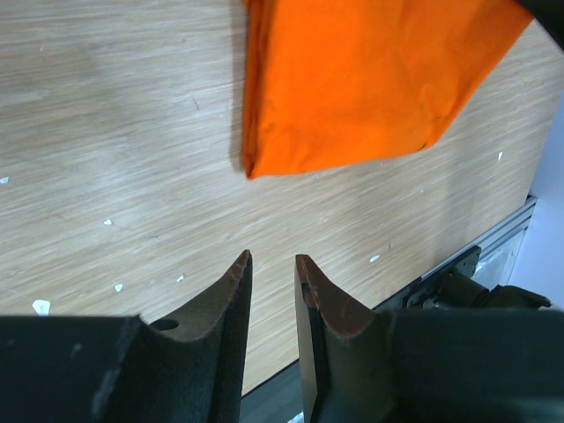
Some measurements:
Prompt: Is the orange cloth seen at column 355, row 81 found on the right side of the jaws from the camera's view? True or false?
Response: True.

